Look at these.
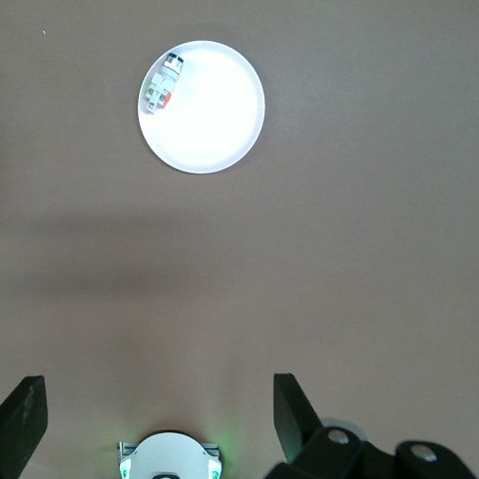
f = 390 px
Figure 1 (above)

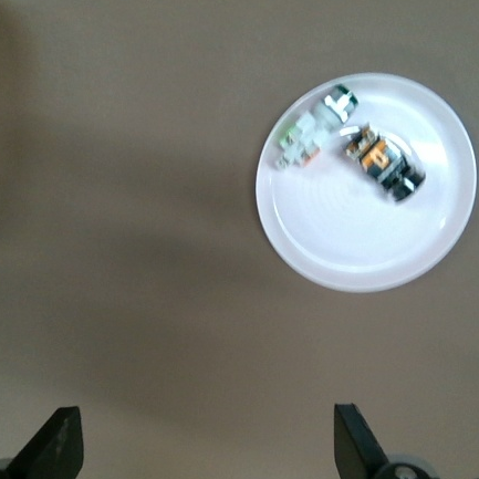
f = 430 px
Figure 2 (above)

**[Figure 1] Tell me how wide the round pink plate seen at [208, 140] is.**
185 mm

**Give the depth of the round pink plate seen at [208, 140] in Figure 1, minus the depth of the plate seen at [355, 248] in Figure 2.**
186 mm

